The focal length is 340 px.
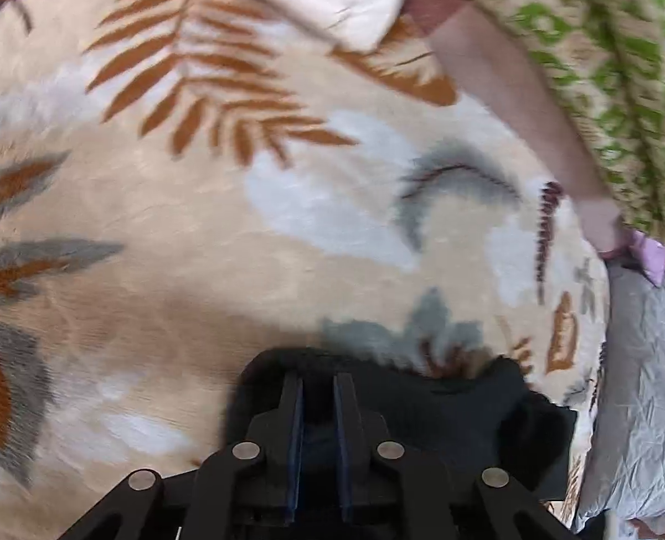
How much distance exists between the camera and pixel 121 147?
119 mm

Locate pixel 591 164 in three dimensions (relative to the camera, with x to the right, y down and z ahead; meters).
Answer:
(0.374, -0.160, 0.372)

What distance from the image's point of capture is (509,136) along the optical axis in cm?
35.7

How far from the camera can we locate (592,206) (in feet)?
1.486

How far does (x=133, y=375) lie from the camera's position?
4.29 inches

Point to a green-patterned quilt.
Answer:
[637, 72]

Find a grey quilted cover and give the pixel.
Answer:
(659, 387)

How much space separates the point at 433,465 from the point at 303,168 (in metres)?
0.150

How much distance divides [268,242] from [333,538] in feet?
0.469

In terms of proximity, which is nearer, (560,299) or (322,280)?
(322,280)

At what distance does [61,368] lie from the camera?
0.092 meters

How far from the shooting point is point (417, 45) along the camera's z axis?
0.259 metres

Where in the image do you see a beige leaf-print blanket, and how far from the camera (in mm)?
(166,265), 125 mm

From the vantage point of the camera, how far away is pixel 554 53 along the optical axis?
0.687 ft

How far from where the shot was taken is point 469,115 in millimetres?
309

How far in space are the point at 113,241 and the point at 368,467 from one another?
119 millimetres

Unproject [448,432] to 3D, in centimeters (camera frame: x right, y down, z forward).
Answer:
(7.5, 10.2, 19.1)

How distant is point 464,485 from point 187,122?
0.565 feet

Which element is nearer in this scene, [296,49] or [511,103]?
[296,49]
